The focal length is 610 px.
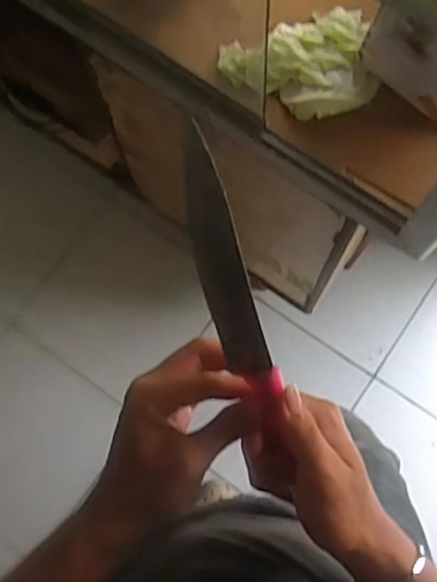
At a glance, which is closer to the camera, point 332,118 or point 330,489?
point 330,489

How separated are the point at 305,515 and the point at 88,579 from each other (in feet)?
0.43

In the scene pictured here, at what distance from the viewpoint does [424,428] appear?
142.4 centimetres

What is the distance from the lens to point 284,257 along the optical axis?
126.8 cm

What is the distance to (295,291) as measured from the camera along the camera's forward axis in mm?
1291

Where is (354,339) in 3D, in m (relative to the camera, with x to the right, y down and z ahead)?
(0.329, 0.118, 1.467)

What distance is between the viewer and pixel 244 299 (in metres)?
0.32

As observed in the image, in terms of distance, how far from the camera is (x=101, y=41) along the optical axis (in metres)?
0.89

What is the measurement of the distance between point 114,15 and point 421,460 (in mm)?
1137

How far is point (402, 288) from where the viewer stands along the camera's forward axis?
146.6 centimetres

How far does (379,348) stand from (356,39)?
87.3 centimetres

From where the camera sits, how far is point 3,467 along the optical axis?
159.8 centimetres

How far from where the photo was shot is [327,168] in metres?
0.75

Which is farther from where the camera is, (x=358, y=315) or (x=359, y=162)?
(x=358, y=315)

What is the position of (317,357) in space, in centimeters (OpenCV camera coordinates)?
(24.7, 16.5, 151.6)

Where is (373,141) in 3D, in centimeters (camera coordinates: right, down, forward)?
(18.7, -18.0, 74.0)

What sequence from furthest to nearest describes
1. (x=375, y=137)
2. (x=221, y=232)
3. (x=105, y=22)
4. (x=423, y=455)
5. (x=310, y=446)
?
(x=423, y=455) > (x=105, y=22) > (x=375, y=137) > (x=310, y=446) > (x=221, y=232)

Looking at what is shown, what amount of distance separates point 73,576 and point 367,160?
56.4 centimetres

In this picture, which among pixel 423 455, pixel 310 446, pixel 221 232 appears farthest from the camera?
pixel 423 455

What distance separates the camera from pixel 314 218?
46.84 inches

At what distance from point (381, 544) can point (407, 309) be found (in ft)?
3.95

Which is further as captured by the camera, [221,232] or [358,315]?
[358,315]

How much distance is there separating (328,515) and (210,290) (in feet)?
0.50
